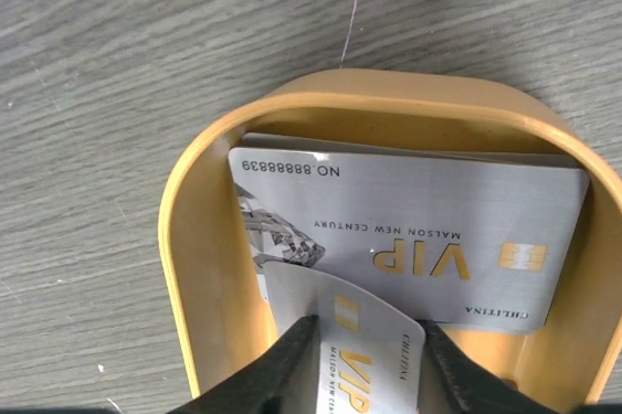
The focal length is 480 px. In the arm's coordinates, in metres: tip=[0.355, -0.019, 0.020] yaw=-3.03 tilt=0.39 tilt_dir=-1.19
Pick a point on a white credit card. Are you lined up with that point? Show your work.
White credit card: pixel (371, 337)
Where the gripper would land: (367, 328)
Error right in the image ≈ 0.003 m
Error up in the image ≈ 0.009 m
Image right, in the arm's axes = (cos(yaw), sin(yaw)) = (cos(-3.03), sin(-3.03)) = (-0.994, -0.111)
Image up, in the arm's axes = (-sin(yaw), cos(yaw)) = (0.111, -0.994)
Move = error right × image right + error up × image up = 0.003 × (-0.994, -0.111) + 0.009 × (0.111, -0.994) = (-0.002, -0.009) m
Goal = tip + move = (0.355, -0.019) + (-0.002, -0.009) = (0.353, -0.028) m
Length of the move = √((-0.002)² + (-0.009)²) = 0.009 m
Lined up (within 0.02 m)? 0.009 < 0.02, so yes
